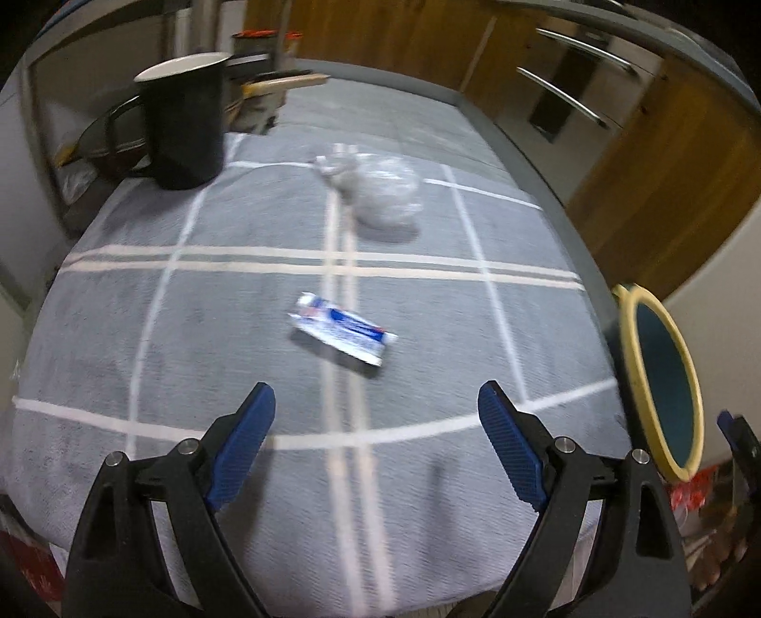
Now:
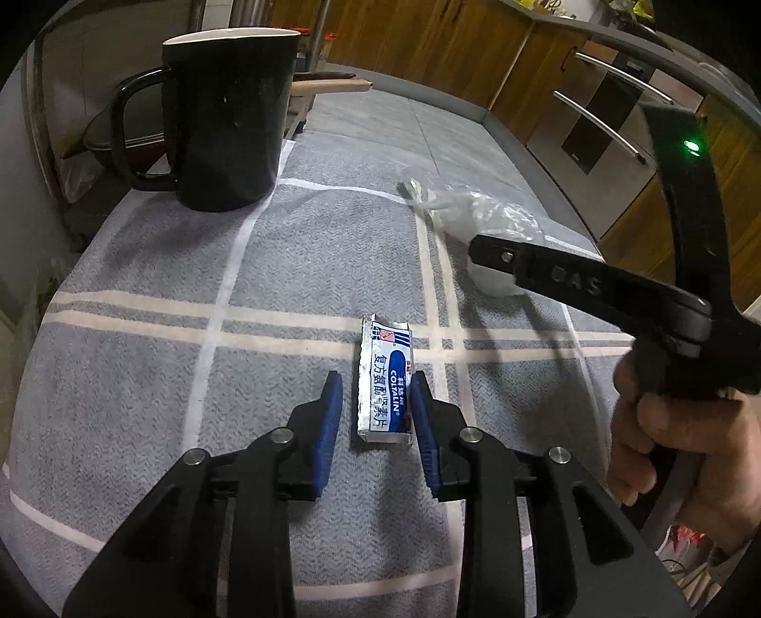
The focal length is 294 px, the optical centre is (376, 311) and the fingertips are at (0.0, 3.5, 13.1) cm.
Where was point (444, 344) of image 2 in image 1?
[335, 263]
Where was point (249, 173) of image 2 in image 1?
[203, 161]
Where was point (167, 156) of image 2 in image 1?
[148, 154]
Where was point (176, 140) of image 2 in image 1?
[149, 143]
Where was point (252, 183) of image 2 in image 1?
[206, 167]
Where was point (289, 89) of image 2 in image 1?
[241, 94]
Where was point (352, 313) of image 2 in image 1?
[267, 244]
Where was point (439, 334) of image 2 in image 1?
[332, 256]
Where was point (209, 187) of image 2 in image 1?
[176, 173]
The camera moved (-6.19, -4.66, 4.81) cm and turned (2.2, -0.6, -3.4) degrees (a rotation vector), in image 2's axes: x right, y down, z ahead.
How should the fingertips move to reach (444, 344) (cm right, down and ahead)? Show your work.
In image 1: (335, 263)
Lens distortion: small
Corrected for the turn = (335, 263) rotated by (-2.2, 0.6, 3.4) degrees = (341, 272)
Shift in x = 341 - 444 = -103 px
Pixels from centre = 341 - 376 = -35 px
Depth = (focal length * move right - pixels from centre * move ahead) / shift = (294 * (-6.19) - (-35) * 4.81) / (-103) = (-1819.86 - (-168.35)) / (-103) = -1651.51 / (-103) = 16.0 cm
Right of the camera = (x - centre x) * depth / focal length = (444 - 376) * 16.0 / 294 = 3.7 cm
Down from the camera = (y - centre y) * depth / focal length = (344 - 311) * 16.0 / 294 = 1.8 cm
Offset = (right, down, depth) - fingertips = (3.7, 1.8, 16.0) - (0.0, 3.5, 13.1) = (3.7, -1.7, 2.9) cm
Between the fingers? no
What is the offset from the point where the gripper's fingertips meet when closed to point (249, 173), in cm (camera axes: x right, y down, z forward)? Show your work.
In image 1: (203, 161)
Lens distortion: too large to triangulate
Depth ≈ 15.2 cm
Right of the camera ≈ -7.7 cm
Down from the camera ≈ -8.4 cm
Offset = (right, down, depth) - fingertips = (-7.7, -8.4, 15.2) - (0.0, 3.5, 13.1) = (-7.7, -11.9, 2.1) cm
Between the fingers? no
